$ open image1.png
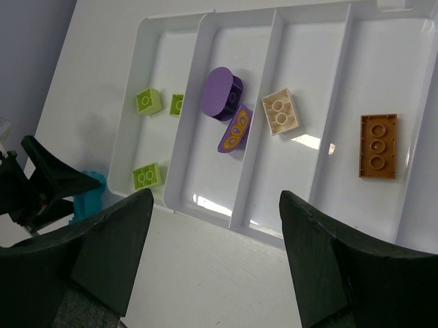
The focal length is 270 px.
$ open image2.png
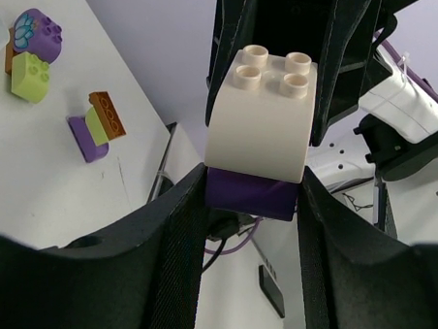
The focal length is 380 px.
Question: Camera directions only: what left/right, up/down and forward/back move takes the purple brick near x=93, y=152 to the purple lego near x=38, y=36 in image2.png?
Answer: 3.3 cm to the left, 13.5 cm up, 6.4 cm back

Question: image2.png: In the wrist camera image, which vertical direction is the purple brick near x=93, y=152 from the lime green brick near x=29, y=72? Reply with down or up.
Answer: down

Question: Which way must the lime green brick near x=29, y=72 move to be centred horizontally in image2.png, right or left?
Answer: right

